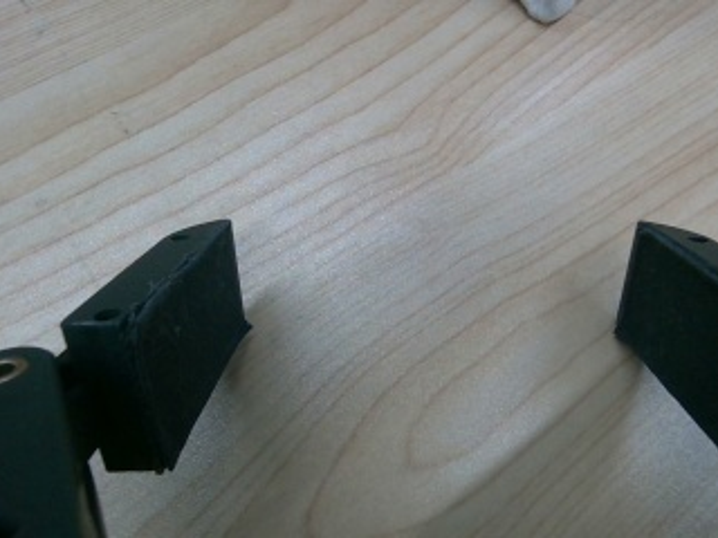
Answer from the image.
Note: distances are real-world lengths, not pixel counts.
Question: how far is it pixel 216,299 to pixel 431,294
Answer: 47 millimeters.

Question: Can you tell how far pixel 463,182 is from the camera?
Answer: 121 millimeters.

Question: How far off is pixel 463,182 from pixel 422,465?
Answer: 67 millimeters.

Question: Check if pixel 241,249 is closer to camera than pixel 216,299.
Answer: Nope.

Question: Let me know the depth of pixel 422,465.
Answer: 98 millimeters.

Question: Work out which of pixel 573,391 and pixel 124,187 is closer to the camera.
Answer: Pixel 573,391.

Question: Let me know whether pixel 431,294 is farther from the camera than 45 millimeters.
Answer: Yep.

